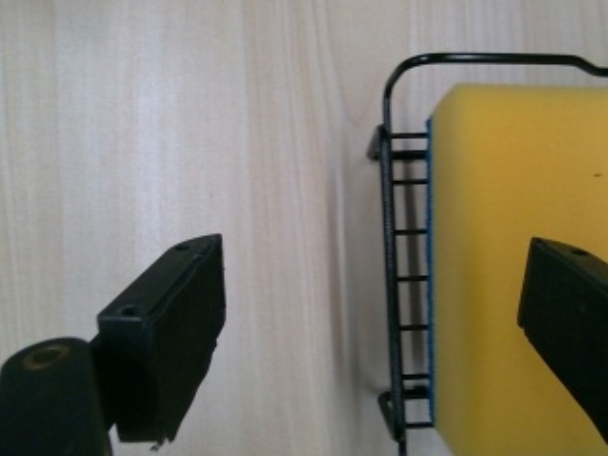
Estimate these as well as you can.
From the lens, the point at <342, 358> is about 7.1 inches away.
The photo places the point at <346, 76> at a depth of 7.4 inches.
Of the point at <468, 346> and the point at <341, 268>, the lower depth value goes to the point at <468, 346>.
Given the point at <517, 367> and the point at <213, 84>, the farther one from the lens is the point at <213, 84>.
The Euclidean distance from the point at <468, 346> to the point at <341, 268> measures 3.0 inches.
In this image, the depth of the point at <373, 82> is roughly 7.4 inches.
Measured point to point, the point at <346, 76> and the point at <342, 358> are 5.0 inches apart.
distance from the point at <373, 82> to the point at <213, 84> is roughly 2.8 inches
